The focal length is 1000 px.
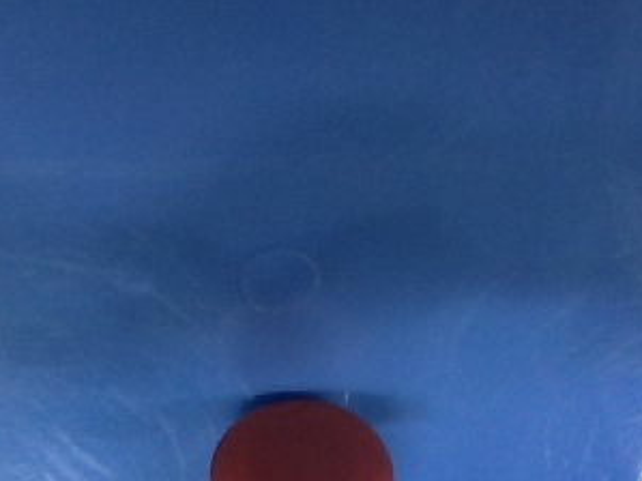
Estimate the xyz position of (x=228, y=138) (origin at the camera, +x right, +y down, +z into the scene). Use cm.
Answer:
(-1.7, -1.9, 18.2)

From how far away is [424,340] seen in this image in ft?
0.707

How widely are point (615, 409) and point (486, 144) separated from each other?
0.081m

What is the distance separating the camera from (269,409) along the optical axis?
0.711 feet

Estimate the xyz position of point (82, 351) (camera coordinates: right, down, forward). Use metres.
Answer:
(-0.051, 0.024, 0.209)

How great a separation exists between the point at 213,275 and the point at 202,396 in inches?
1.35

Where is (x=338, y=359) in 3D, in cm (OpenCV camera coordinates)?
(0.4, 2.6, 21.7)

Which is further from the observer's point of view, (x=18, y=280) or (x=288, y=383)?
(x=288, y=383)

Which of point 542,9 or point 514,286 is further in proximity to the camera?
point 514,286

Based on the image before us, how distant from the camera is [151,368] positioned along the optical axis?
214 mm

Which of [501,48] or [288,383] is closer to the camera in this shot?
[501,48]

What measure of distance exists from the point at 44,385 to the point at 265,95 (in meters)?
0.084

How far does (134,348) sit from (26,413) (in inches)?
1.23

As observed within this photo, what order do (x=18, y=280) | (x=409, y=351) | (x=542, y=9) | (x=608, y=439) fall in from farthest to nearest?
1. (x=608, y=439)
2. (x=409, y=351)
3. (x=18, y=280)
4. (x=542, y=9)

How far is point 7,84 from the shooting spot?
172 mm

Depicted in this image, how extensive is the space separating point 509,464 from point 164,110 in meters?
0.125

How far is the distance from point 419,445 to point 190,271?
0.075 m

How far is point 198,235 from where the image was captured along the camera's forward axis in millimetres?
194

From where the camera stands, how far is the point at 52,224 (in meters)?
0.190

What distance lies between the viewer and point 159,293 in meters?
0.201

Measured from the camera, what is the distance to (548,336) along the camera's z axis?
8.59 inches

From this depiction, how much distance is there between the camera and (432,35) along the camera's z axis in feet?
0.573

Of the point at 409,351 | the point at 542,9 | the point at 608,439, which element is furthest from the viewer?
the point at 608,439
